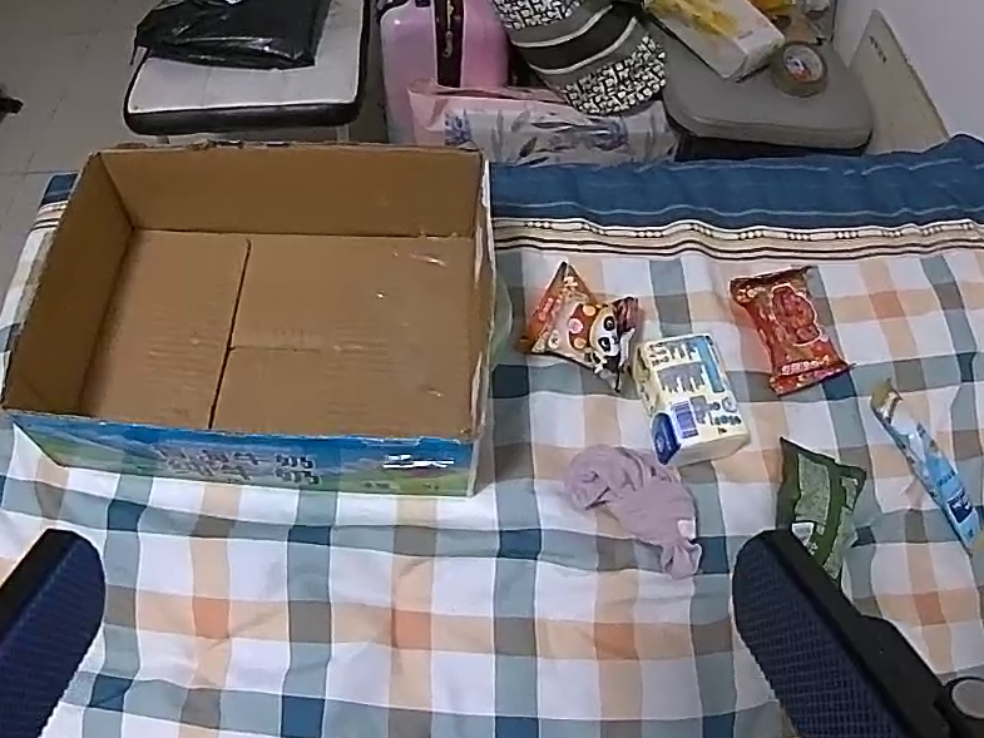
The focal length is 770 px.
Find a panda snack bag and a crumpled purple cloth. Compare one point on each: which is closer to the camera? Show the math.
Panda snack bag: pixel (580, 326), depth ≈ 56.3 cm
Crumpled purple cloth: pixel (631, 494), depth ≈ 49.7 cm
Depths: 49.7 < 56.3
Closer to the camera: crumpled purple cloth
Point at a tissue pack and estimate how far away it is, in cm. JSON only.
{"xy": [693, 397], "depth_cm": 52.7}
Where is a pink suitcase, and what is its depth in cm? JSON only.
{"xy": [440, 15], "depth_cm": 121.9}
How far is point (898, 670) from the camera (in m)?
0.072
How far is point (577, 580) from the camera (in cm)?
48.8
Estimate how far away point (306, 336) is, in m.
0.601
